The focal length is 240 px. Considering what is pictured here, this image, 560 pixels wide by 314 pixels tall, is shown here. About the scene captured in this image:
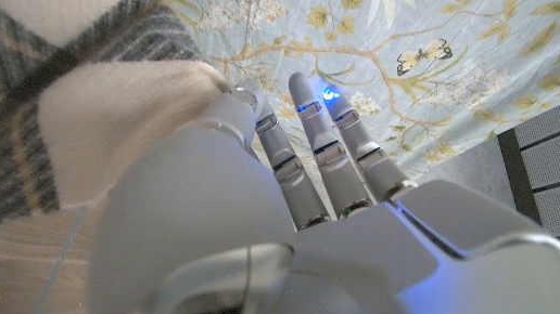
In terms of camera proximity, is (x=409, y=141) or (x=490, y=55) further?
(x=409, y=141)

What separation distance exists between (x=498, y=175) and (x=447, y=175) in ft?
1.03

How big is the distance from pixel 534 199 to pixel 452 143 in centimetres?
84.1

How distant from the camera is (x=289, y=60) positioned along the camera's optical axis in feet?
1.45

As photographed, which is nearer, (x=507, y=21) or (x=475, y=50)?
(x=507, y=21)

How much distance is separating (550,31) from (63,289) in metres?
0.88

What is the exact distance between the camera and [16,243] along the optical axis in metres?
0.35

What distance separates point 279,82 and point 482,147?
119.9 cm

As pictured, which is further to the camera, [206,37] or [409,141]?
[409,141]

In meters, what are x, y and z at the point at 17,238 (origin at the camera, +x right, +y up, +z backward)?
(-0.354, -0.103, -0.351)

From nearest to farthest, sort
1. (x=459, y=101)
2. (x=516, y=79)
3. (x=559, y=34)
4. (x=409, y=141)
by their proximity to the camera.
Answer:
(x=559, y=34), (x=516, y=79), (x=459, y=101), (x=409, y=141)

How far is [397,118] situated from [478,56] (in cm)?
18.4

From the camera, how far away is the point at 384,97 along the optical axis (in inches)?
19.02

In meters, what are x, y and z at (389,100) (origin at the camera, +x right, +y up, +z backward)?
(0.226, 0.107, -0.486)

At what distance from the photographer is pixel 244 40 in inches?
16.73

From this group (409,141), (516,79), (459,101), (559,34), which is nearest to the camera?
(559,34)

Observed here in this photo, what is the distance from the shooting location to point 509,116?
0.46m

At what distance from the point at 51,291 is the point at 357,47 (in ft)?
2.12

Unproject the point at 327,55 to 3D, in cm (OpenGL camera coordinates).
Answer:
(8.3, 16.1, -42.0)

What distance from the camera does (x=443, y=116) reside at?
1.632 ft

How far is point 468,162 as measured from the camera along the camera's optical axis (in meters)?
1.08

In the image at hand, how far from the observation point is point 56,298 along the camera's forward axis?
1.483 feet

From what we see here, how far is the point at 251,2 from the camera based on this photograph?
36.5 centimetres
